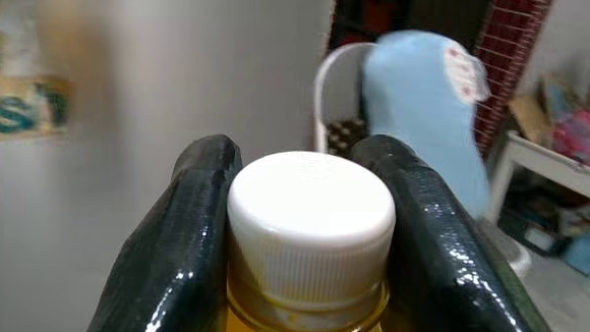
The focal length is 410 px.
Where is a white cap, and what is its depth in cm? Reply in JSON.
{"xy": [312, 216], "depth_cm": 6.3}
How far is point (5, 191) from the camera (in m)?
0.302
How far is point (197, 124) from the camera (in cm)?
36.7
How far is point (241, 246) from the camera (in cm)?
6.5
